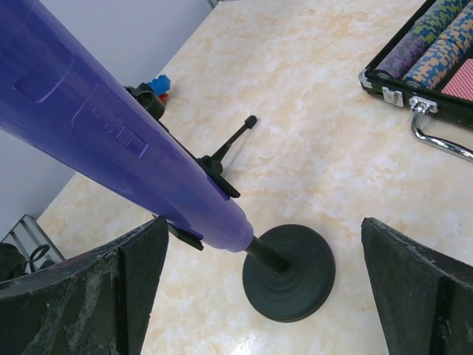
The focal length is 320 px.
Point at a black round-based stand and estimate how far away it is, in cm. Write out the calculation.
Location: (289, 271)
Edges: (288, 225), (288, 322)
Size in pixels = 322 − 225 = 97 px
Actual size ≈ 10.6 cm
Depth = focal length × actual size ÷ size in pixels = 320 × 10.6 ÷ 97 = 35.0 cm
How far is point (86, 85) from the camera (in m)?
0.098
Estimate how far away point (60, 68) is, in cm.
9.1
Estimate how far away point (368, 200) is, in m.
0.373
